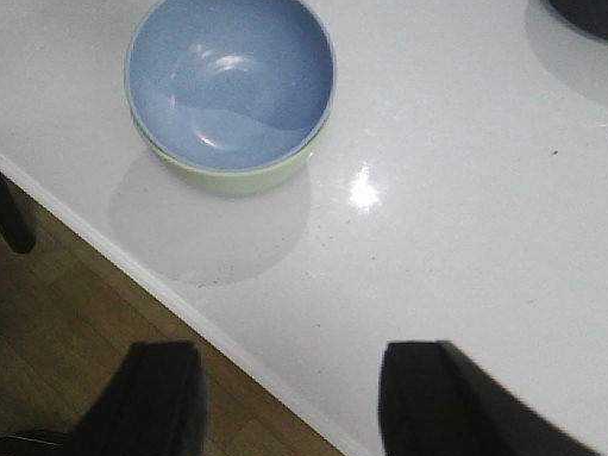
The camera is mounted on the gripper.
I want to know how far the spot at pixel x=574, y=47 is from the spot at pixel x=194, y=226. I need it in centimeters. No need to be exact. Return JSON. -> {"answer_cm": 35}
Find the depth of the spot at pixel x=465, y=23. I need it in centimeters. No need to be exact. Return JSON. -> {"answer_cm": 52}
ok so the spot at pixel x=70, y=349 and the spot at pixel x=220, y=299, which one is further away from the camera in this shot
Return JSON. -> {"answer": "spot at pixel x=70, y=349"}
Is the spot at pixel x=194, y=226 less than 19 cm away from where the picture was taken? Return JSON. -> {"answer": false}
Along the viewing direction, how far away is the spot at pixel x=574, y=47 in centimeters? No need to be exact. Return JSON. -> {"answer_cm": 51}
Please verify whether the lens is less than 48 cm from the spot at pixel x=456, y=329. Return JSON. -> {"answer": true}
